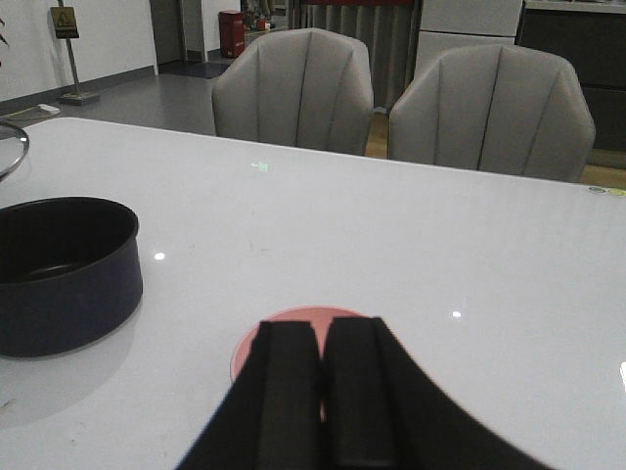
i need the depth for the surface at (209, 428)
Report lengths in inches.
~3.0 inches
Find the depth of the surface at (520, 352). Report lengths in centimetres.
~46.2 centimetres
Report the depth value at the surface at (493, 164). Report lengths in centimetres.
~126.7 centimetres
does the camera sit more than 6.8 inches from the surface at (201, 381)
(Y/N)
Y
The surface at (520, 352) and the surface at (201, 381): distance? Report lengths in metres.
~0.298 metres
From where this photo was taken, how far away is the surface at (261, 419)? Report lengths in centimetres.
~7.7 centimetres
